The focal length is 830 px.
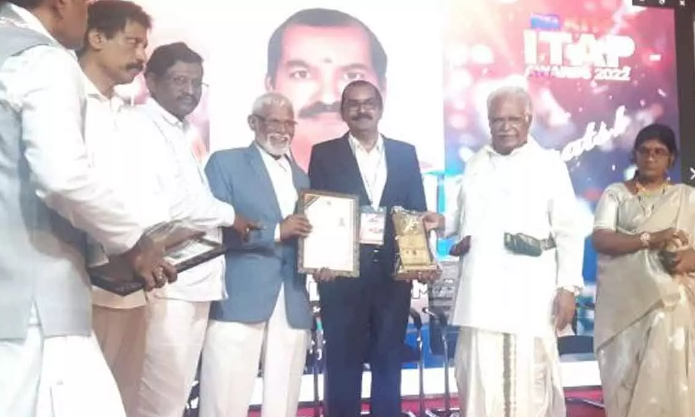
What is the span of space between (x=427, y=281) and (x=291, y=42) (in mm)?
1575

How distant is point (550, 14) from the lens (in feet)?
15.9

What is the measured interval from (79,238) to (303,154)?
2625 mm

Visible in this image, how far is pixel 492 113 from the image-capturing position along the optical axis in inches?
144

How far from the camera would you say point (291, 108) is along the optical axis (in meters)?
3.77

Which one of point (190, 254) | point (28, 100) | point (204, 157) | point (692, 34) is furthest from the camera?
point (692, 34)

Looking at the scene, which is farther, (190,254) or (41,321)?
(190,254)

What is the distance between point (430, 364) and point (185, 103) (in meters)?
2.07

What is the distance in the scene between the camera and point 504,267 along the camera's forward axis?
3567 mm

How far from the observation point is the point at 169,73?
3.41 m

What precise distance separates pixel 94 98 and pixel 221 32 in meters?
2.07

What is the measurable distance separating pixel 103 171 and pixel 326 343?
1.78 m

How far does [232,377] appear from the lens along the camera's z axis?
3.42 metres

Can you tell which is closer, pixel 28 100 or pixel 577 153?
pixel 28 100

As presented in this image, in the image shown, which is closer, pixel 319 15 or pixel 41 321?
pixel 41 321

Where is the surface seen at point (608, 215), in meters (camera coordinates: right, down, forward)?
(1.26, 0.03, 4.01)

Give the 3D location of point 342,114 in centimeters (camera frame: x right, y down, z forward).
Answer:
(-2, -44, 385)

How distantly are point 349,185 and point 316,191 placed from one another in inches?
8.2

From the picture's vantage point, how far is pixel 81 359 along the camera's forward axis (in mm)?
1816

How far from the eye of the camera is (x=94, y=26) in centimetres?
263

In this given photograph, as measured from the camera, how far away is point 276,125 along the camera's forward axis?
3.65 m

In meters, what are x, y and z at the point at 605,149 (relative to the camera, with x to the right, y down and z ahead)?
(1.52, -0.35, 4.89)

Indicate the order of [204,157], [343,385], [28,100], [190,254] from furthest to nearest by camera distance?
[204,157] > [343,385] > [190,254] > [28,100]
